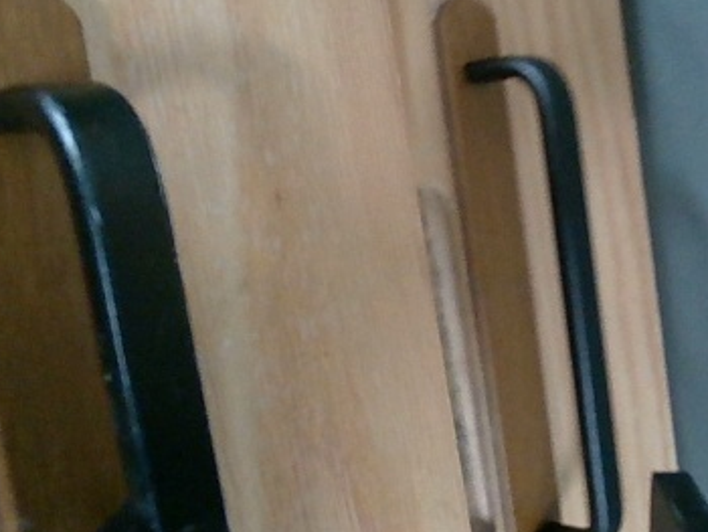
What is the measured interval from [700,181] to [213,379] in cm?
24.6

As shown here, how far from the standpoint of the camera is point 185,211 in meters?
0.179

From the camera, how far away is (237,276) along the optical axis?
0.188 m

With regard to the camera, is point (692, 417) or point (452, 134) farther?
point (692, 417)

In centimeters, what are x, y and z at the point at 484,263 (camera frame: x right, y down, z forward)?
(4.3, -0.1, 25.1)

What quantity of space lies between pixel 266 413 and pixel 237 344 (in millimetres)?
18

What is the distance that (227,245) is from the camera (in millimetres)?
186

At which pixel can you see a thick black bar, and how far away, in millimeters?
[156, 383], 132 millimeters

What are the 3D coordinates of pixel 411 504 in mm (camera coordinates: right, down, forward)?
(17, 68, 226)

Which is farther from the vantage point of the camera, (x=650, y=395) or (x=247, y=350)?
(x=650, y=395)

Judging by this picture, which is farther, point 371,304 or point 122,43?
point 371,304

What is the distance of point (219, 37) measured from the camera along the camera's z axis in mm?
186

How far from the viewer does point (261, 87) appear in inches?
7.64

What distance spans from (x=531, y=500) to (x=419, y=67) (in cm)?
15.0

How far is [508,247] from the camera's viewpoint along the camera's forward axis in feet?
0.855

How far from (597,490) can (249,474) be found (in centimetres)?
12.7

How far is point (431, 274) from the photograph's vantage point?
0.793 ft

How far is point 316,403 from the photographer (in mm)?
203
